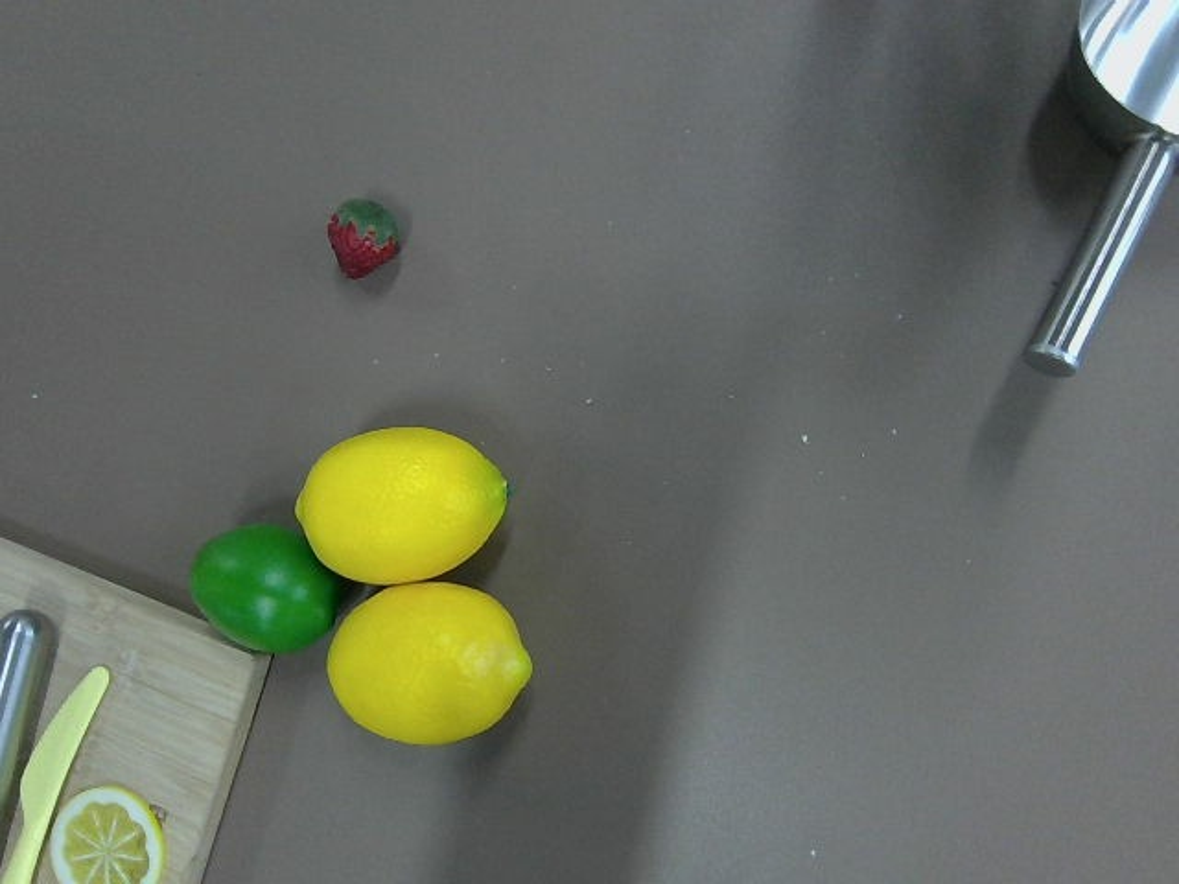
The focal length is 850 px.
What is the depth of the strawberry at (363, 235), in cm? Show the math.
Actual span ~ 3.2 cm
Endpoints: (346, 201), (378, 265)
Span in the image = sqrt((378 - 346)**2 + (265 - 201)**2) = 72 px
Distance = focal length * actual span / span in the image = 850 * 3.2 / 72 = 37.8 cm
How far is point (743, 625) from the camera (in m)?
0.371
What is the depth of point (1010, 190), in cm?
36.2
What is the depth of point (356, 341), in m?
0.414
